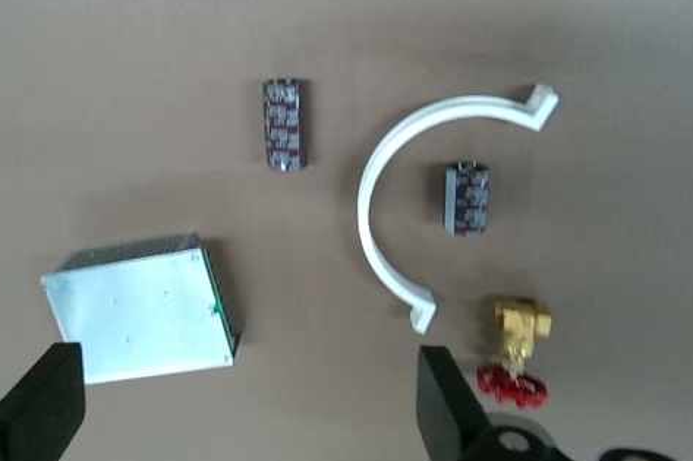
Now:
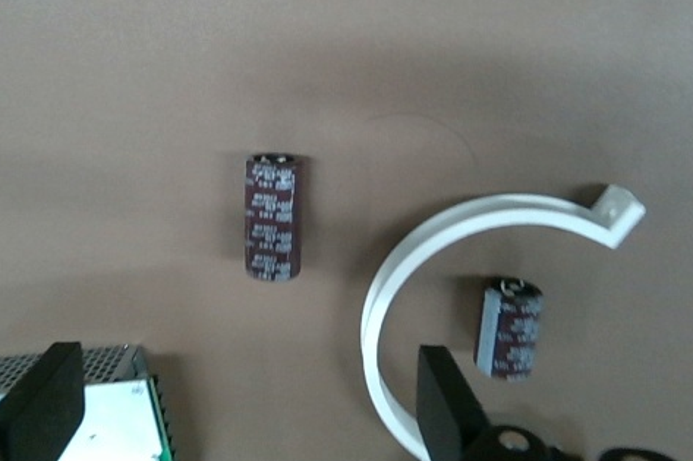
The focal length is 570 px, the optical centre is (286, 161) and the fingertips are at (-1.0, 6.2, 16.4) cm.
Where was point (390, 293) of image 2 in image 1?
[376, 173]
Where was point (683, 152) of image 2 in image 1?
[591, 55]
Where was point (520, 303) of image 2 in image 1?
[471, 176]
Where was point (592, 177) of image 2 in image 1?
[524, 80]
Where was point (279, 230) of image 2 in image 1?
[289, 132]
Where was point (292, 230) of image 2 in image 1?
[299, 132]
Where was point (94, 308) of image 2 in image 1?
[158, 205]
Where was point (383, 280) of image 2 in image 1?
[370, 165]
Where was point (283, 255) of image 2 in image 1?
[294, 151]
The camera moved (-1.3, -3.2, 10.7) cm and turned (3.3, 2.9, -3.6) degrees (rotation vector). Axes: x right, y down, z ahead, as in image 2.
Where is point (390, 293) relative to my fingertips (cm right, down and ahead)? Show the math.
In image 1: (376, 173)
Lens distortion: small
With the camera's turn undone = (376, 173) rotated by (-3.3, -2.9, 3.6) degrees = (345, 210)
Parallax in y = 210 − 293 = -83 px
Pixels from centre = 210 − 161 = 49 px
Depth = (focal length × move down − pixels from centre × move ahead) / parallax = (570 × (-3.2) − 49 × 10.7) / (-83) = (-1824 − 524.3) / (-83) = -2348.3 / (-83) = 28.3 cm
Right of the camera = (x − centre x) × depth / focal length = (390 − 286) × 28.3 / 570 = 5.2 cm
Down from the camera = (y − centre y) × depth / focal length = (293 − 161) × 28.3 / 570 = 6.6 cm
From the fingertips = (right, down, depth) − fingertips = (5.2, 6.6, 28.3) − (-1.0, 6.2, 16.4) = (6.2, 0.4, 11.9) cm
Between the fingers? no
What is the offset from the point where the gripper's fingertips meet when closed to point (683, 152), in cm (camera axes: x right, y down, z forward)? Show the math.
In image 1: (591, 55)
Lens distortion: small
With the camera's turn undone = (591, 55) rotated by (-3.3, -2.9, 3.6) degrees = (557, 109)
Parallax in x = 557 − 683 = -126 px
Pixels from centre = 557 − 286 = 271 px
Depth = (focal length × move right − pixels from centre × move ahead) / parallax = (570 × (-1.3) − 271 × 10.7) / (-126) = (-741 − 2899.7) / (-126) = -3640.7 / (-126) = 28.9 cm
Right of the camera ≈ 20.4 cm
Down from the camera ≈ -0.4 cm
From the fingertips = (right, down, depth) − fingertips = (20.4, -0.4, 28.9) − (-1.0, 6.2, 16.4) = (21.4, -6.6, 12.5) cm
Between the fingers? no
